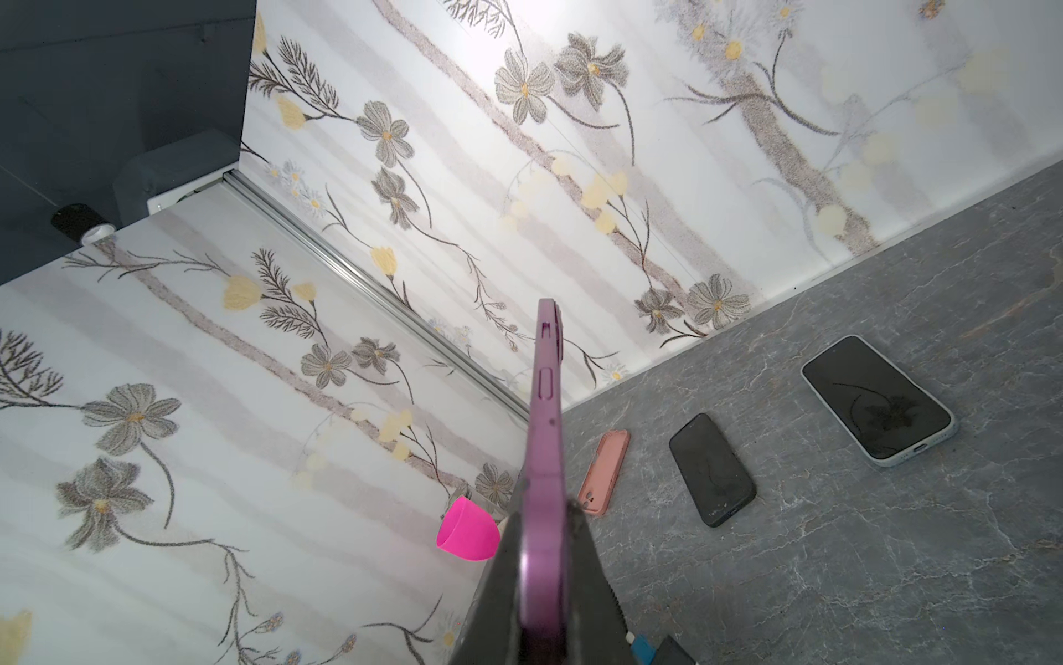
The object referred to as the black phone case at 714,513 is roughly 138 mm long.
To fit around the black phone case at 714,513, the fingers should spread 74 mm.
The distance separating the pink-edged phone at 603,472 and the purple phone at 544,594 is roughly 661 mm.
